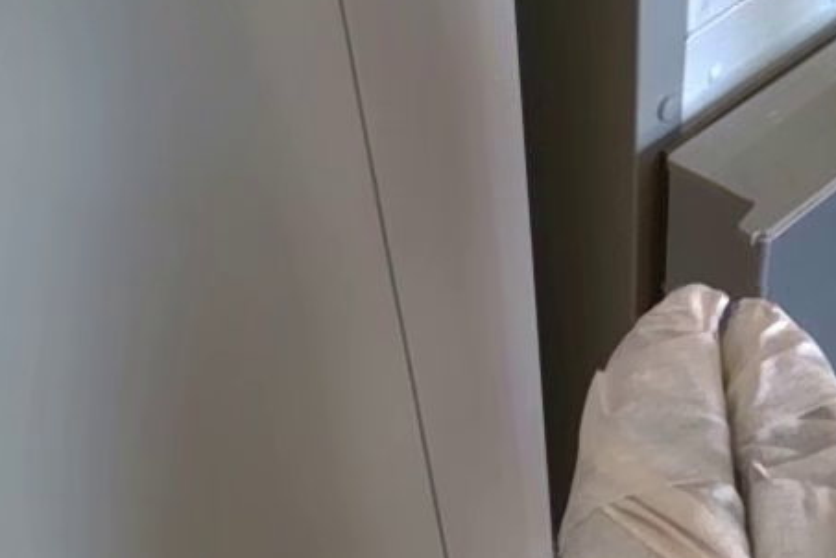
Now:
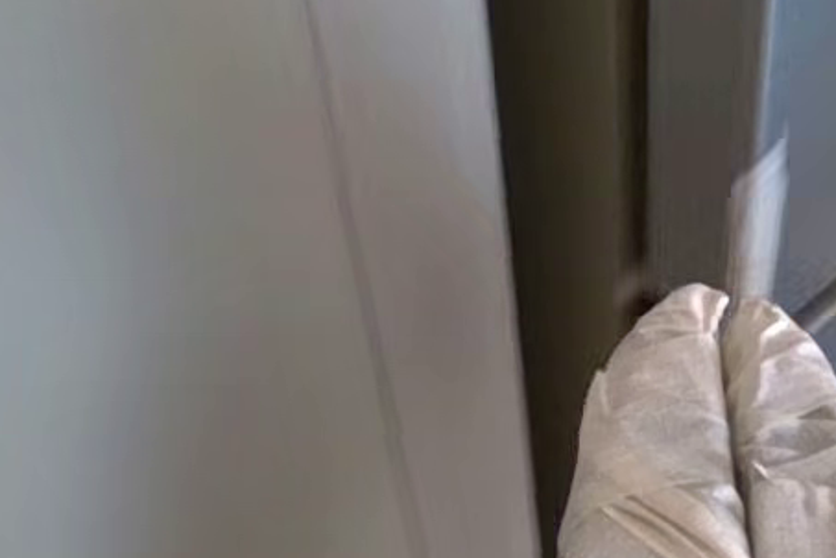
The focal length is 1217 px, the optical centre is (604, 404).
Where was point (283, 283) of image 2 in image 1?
[277, 96]
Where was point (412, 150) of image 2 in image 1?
out of view
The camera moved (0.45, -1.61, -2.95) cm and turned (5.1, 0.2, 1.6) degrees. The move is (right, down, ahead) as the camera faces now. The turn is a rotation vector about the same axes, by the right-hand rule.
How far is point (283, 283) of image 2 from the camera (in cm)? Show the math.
Same point in image 1: (277, 96)
Lens distortion: small
Without the rotation = (277, 96) rotated by (-5.1, -0.2, -1.6) degrees = (271, 218)
Parallax in y = 218 − 283 = -65 px
Pixels from centre = 218 − 404 = -186 px
Depth = (focal length × move down − pixels from centre × move ahead) / parallax = (1217 × (-1.61) − (-186) × (-2.95)) / (-65) = (-1959.37 − 548.7) / (-65) = -2508.07 / (-65) = 38.6 cm
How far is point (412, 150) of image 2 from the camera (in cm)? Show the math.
Same point in image 1: out of view, so can't triangulate
Estimated depth ≈ 39.5 cm
